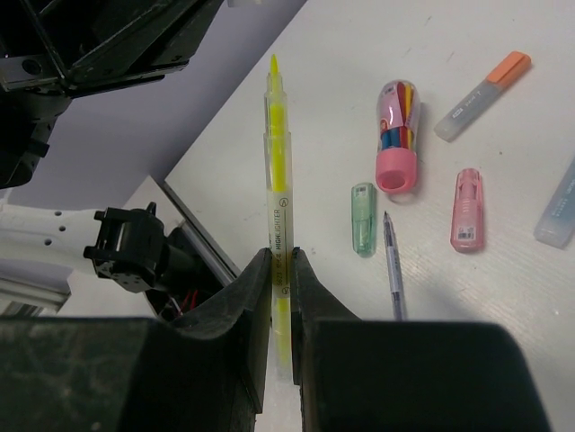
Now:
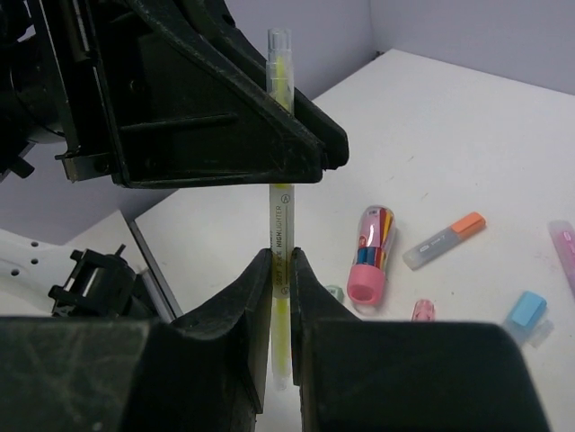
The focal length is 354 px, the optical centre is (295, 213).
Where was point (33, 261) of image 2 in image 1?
[61, 228]
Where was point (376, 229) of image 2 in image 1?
[396, 106]
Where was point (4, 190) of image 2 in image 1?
[41, 183]
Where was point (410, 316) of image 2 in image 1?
[453, 191]
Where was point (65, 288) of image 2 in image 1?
[97, 247]
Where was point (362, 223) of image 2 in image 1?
[380, 106]
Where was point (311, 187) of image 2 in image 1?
[322, 91]
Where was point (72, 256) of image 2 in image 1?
[96, 217]
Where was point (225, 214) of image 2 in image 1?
[243, 148]
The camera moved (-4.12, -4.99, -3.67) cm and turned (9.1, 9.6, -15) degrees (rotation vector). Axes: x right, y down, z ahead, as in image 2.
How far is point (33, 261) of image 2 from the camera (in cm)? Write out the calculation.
Same point in image 1: (61, 228)
Lens distortion: small
Without the rotation = (61, 228) rotated by (-9.1, -9.6, 15) degrees = (-40, 211)
Parallax in x = -40 - 33 = -73 px
Pixels from centre = -40 - 295 = -335 px
Depth = (focal length · move right - pixels from centre · move ahead) / parallax = (354 · (-4.12) - (-335) · (-3.67)) / (-73) = (-1458.48 - 1229.45) / (-73) = -2687.93 / (-73) = 36.8 cm
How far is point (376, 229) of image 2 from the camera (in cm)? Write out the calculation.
Same point in image 1: (396, 106)
Lens distortion: small
Without the rotation = (396, 106) rotated by (-9.1, -9.6, 15) degrees = (348, 187)
Parallax in y = 187 - 229 = -42 px
Pixels from centre = 187 - 213 = -26 px
Depth = (focal length · move down - pixels from centre · move ahead) / parallax = (354 · (-4.99) - (-26) · (-3.67)) / (-42) = (-1766.46 - 95.42) / (-42) = -1861.88 / (-42) = 44.3 cm
